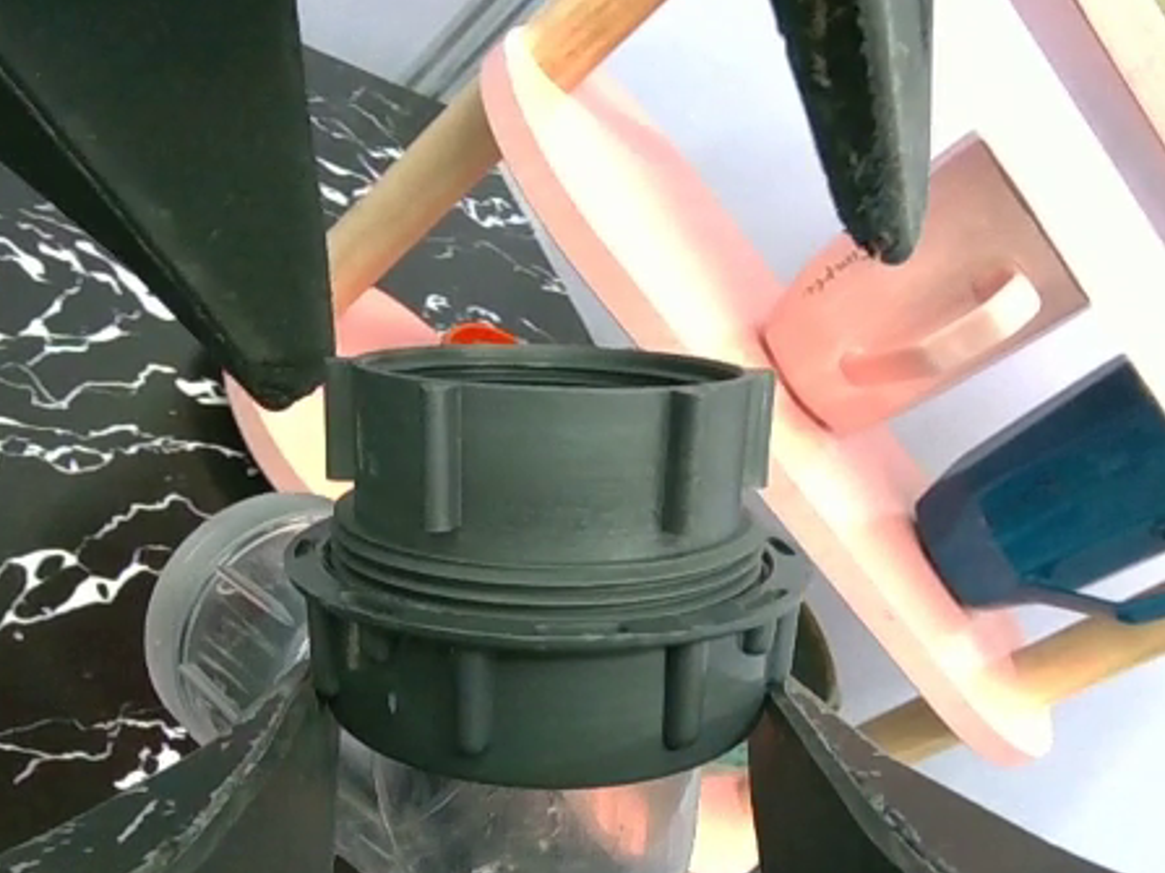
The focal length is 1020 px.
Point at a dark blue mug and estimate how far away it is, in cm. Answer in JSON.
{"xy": [1090, 483], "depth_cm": 41.6}
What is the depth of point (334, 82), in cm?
70.0
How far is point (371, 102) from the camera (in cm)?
72.5
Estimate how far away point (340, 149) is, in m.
0.657
